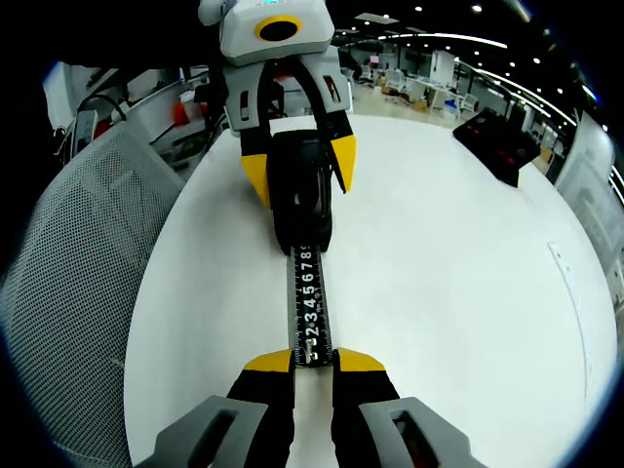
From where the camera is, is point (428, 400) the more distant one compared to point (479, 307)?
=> no
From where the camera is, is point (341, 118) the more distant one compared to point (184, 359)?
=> yes
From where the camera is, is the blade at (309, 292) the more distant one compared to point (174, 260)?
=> no
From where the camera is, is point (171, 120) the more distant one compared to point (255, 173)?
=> yes
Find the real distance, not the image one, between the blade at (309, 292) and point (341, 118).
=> approx. 13.5 centimeters
